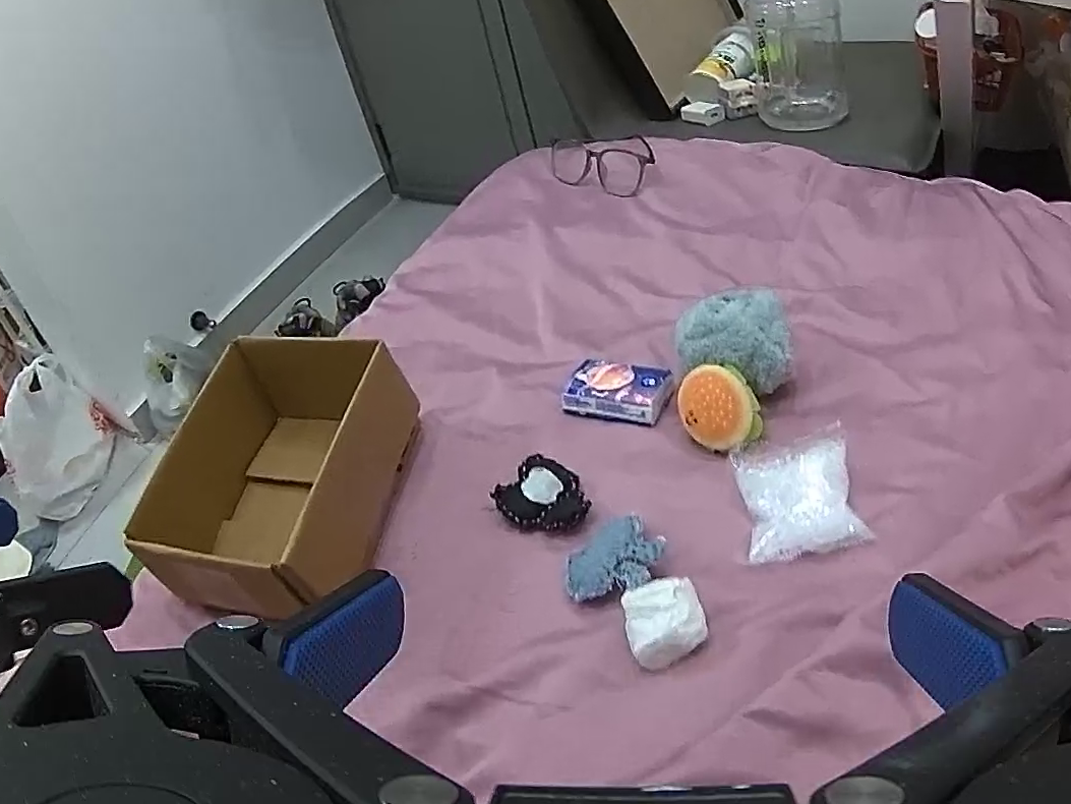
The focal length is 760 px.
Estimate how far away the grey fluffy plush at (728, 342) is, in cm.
53.1
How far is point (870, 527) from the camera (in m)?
0.44
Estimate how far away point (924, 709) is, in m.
0.36
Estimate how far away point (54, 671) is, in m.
0.07
